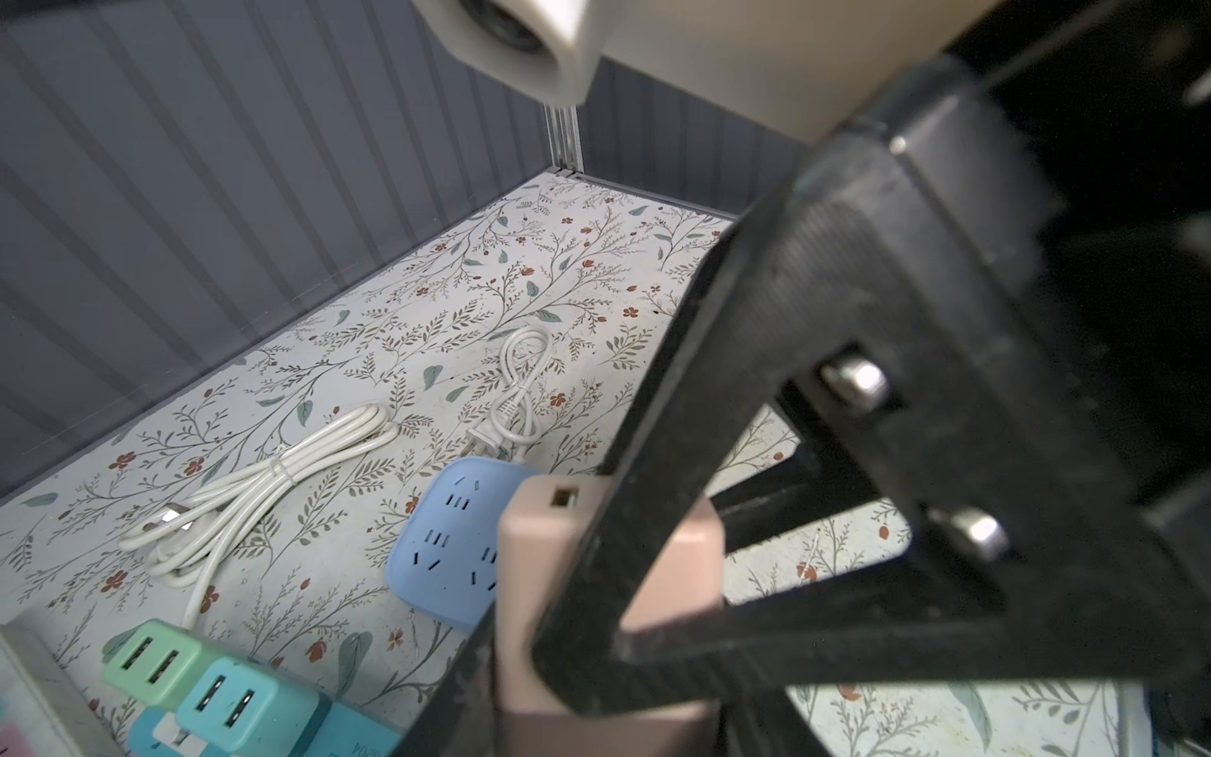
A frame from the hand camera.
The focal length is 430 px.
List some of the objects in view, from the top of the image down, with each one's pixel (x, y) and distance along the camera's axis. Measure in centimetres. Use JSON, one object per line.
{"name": "white coiled cable", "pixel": [496, 428], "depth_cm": 33.5}
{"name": "white coiled cable", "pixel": [191, 541], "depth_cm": 29.3}
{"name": "blue power strip", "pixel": [442, 566], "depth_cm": 26.2}
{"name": "teal green power strip", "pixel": [160, 662], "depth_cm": 19.8}
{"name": "teal green power strip", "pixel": [244, 709], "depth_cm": 18.3}

